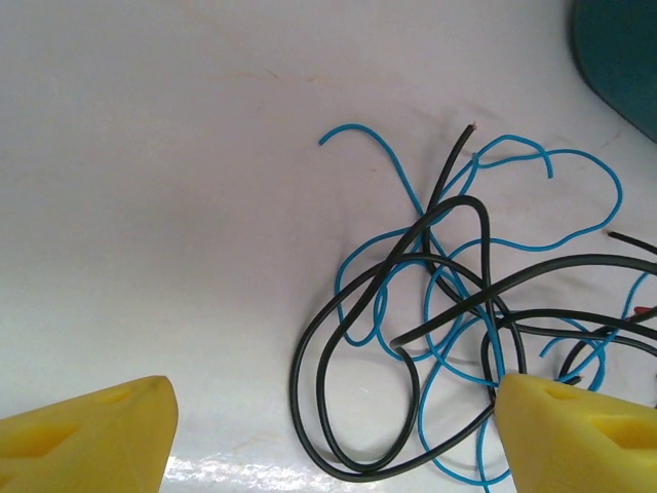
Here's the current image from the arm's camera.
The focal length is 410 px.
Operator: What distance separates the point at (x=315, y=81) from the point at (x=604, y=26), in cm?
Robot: 13.0
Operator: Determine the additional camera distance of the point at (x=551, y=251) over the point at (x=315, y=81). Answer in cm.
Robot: 4.1
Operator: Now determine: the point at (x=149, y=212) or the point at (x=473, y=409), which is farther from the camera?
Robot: point at (x=473, y=409)
